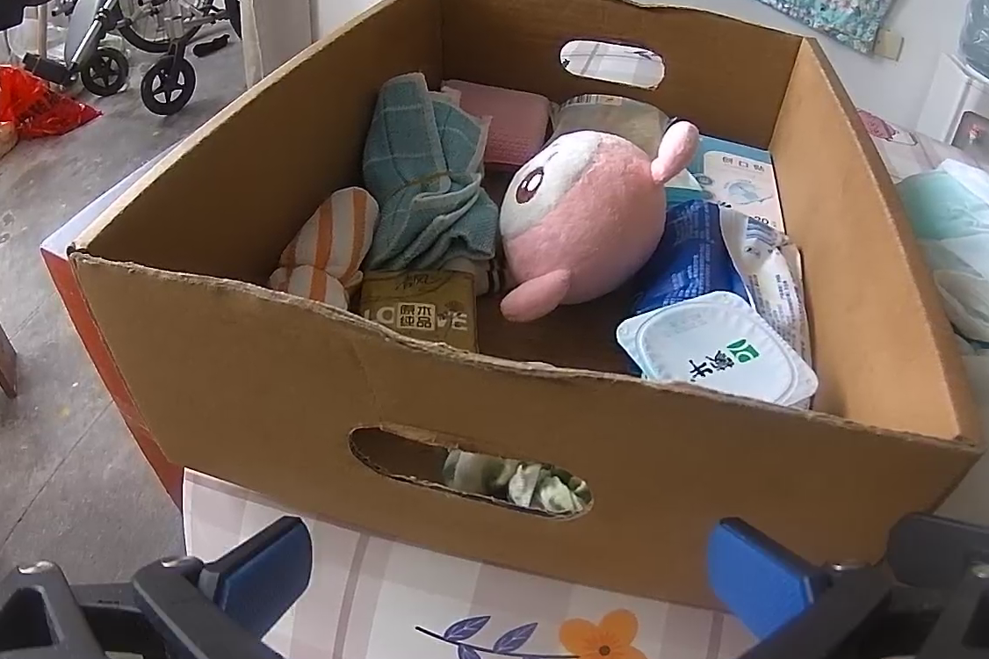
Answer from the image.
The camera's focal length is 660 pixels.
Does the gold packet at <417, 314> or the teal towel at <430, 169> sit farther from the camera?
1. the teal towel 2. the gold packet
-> 1
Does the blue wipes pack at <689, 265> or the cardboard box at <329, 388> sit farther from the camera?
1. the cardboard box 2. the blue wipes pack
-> 2
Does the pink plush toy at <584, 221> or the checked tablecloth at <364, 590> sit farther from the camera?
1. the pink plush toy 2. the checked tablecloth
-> 1
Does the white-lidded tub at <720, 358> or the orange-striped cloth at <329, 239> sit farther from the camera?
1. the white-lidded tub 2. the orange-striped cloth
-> 2
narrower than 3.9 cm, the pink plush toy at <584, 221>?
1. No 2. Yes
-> 1
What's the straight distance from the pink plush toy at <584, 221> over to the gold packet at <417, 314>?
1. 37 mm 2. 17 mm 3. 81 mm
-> 3
